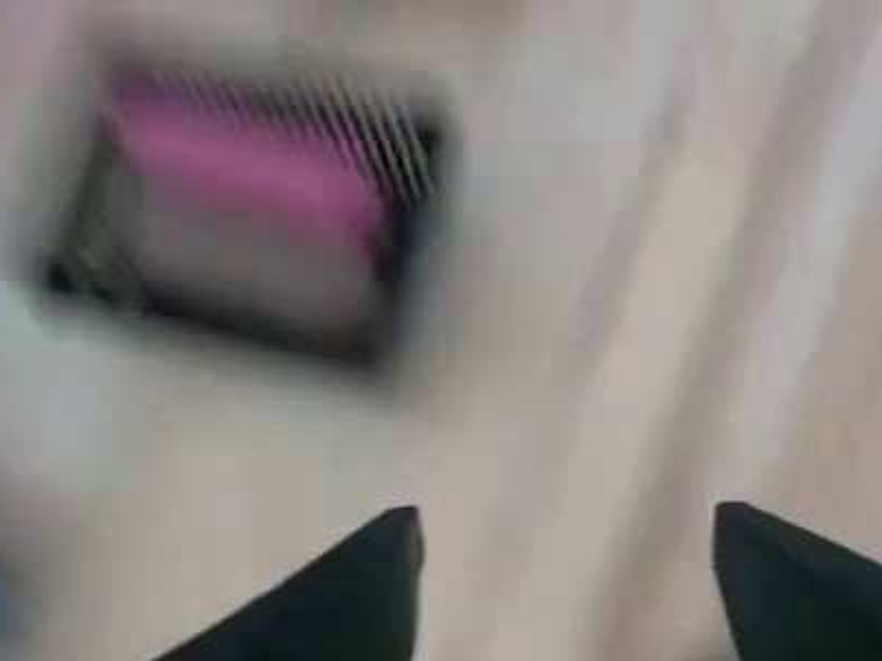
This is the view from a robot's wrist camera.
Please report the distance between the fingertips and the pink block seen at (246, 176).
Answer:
245 mm in a straight line.
